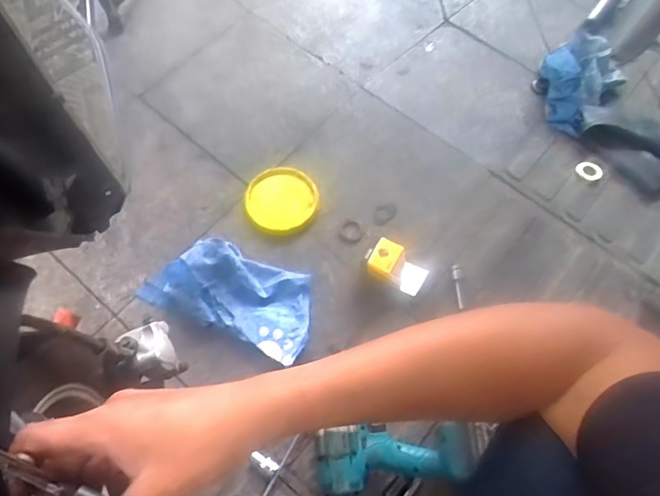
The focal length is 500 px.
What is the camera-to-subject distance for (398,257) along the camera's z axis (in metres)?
0.76

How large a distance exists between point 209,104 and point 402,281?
0.49m

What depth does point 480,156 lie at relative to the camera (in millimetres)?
878

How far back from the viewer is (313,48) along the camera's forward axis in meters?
0.98

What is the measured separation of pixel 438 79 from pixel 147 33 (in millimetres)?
574

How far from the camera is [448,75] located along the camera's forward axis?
982mm

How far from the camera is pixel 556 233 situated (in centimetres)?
81.5

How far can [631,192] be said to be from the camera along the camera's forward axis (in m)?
0.87

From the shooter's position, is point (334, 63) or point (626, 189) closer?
point (626, 189)

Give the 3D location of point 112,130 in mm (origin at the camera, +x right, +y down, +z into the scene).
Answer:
(-245, -132, 565)

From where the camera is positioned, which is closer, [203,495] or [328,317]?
[203,495]

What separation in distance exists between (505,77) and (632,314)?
49.2 centimetres

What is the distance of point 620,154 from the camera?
0.92 meters

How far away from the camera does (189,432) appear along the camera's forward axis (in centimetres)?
29.0

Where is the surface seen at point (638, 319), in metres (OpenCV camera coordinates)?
(0.484, 0.111, 0.787)

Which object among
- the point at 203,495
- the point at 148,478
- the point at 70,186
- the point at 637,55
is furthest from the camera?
the point at 637,55

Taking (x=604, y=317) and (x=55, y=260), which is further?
(x=55, y=260)

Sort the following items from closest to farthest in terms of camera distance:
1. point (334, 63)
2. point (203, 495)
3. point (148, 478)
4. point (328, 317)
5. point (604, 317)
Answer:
point (148, 478) → point (604, 317) → point (203, 495) → point (328, 317) → point (334, 63)

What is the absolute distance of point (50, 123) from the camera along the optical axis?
31.8 centimetres

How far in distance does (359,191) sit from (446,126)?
218 mm

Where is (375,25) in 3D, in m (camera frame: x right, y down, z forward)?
(0.094, -0.457, 1.028)

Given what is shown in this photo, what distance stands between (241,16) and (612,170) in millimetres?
759

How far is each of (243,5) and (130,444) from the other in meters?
0.94
